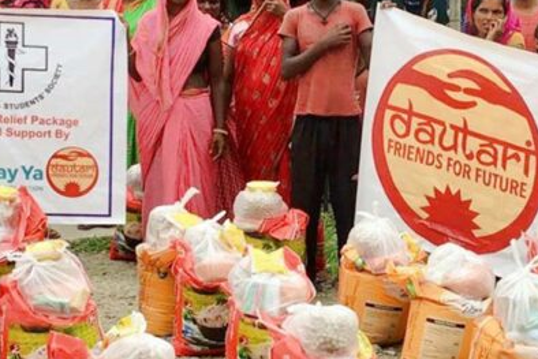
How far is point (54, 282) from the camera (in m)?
5.387
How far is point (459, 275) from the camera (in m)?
5.770
